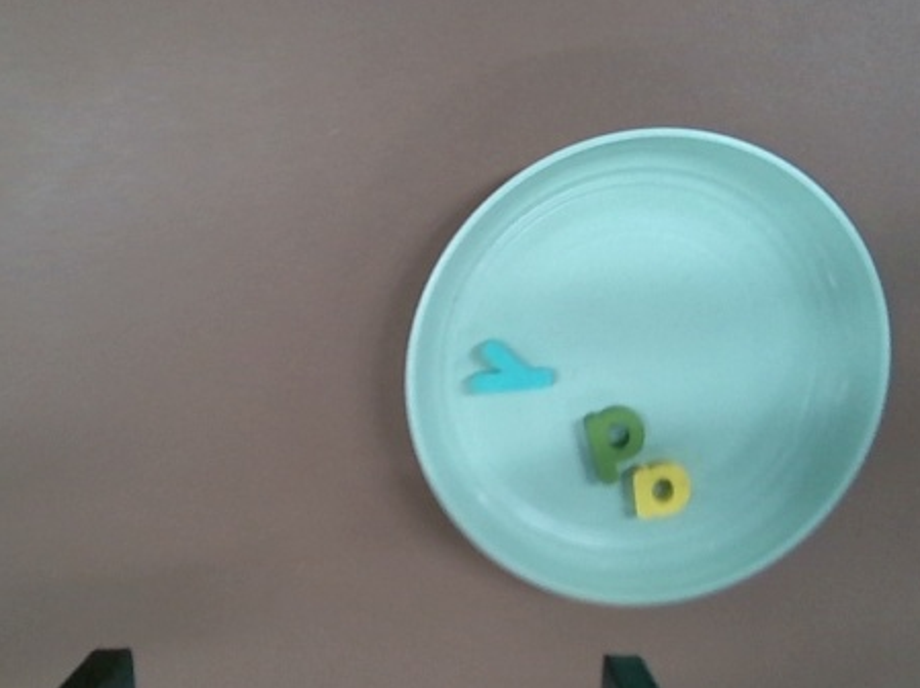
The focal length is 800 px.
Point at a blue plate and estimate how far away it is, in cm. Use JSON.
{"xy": [652, 338], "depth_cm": 34.2}
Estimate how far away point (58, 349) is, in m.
0.34
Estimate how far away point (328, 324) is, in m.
0.34
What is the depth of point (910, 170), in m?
0.33
